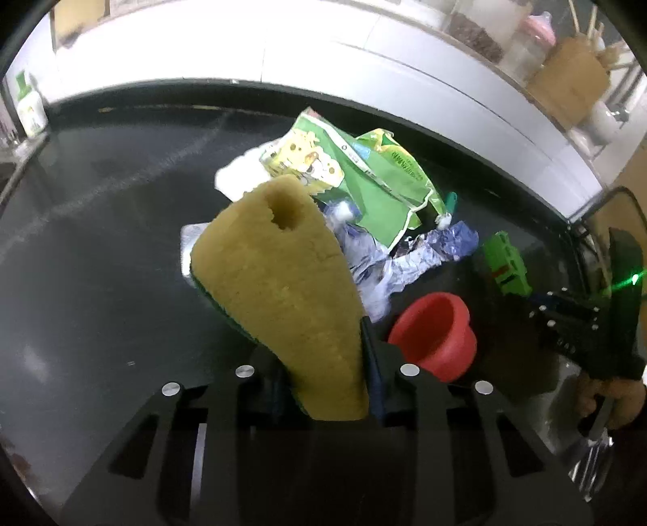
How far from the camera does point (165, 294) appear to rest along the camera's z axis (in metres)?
0.161

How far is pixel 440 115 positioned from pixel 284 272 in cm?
31.4

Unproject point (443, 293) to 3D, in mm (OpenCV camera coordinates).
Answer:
(86, 22, 163)

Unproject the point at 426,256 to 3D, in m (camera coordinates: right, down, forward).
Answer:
(0.087, -0.005, 0.201)

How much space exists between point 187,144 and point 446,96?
315mm

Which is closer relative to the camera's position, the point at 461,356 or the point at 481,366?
the point at 461,356

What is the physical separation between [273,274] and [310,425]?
5.27 inches

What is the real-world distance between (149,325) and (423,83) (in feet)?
1.213

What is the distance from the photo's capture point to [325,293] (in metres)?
0.083

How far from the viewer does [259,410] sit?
0.066 m

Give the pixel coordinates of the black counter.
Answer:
[101,242]

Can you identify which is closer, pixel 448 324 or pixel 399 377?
pixel 399 377

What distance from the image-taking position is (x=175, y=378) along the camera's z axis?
137 mm

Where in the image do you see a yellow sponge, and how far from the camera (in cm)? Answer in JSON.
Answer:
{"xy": [283, 283], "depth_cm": 7.2}

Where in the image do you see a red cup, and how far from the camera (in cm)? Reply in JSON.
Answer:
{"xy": [435, 334], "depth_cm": 15.9}

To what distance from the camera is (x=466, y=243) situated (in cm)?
20.2

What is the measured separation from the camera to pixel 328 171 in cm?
16.2

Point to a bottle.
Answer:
(30,105)

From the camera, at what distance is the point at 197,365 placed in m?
0.146

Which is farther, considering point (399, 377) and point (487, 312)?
point (487, 312)

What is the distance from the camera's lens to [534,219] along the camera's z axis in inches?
13.65
